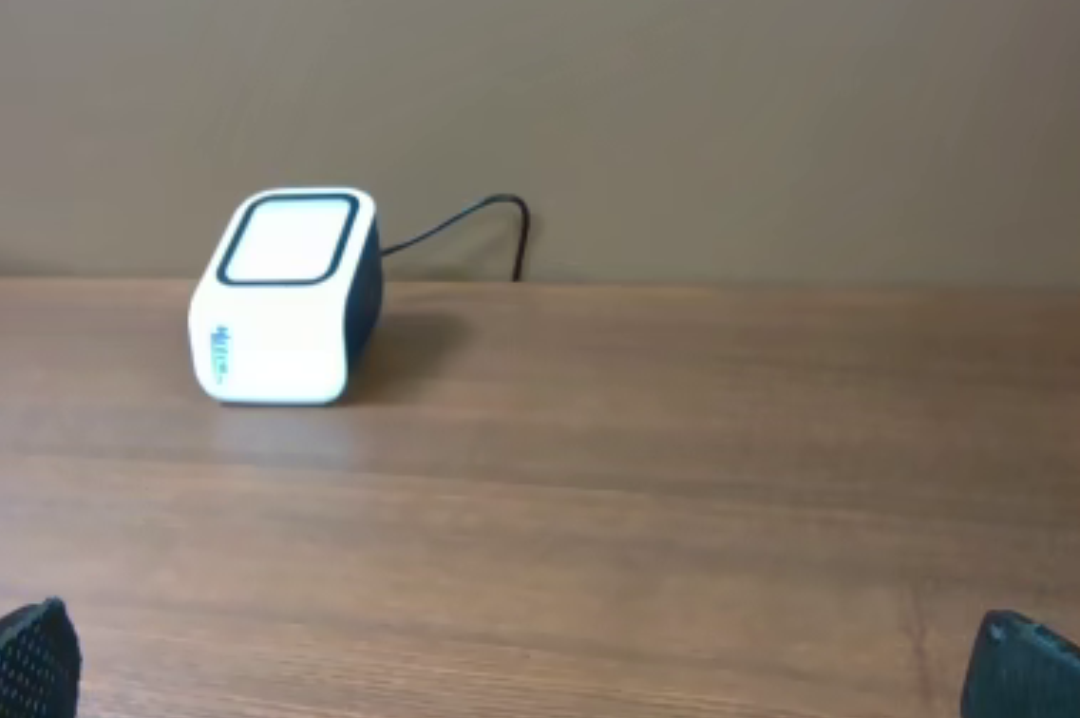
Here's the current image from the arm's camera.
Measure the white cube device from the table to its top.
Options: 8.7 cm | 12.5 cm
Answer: 8.7 cm
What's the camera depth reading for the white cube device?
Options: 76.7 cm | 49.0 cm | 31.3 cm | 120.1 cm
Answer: 49.0 cm
